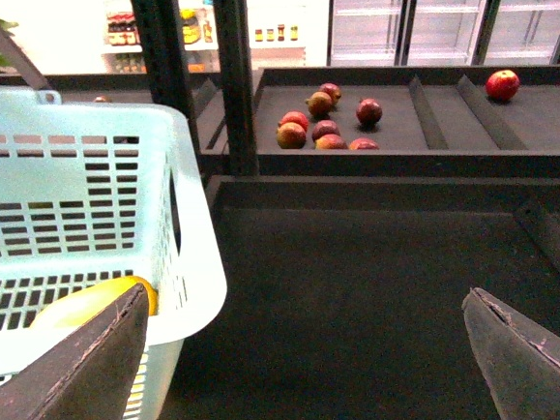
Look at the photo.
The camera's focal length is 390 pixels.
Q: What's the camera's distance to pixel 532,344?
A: Around 7.7 cm
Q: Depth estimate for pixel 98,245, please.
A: Around 43.4 cm
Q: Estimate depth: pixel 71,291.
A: Around 40.1 cm
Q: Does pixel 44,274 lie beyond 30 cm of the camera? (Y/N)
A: Y
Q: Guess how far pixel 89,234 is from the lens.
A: Around 42.2 cm
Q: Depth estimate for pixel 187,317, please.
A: Around 19.3 cm
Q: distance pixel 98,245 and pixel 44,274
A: Around 6.2 cm
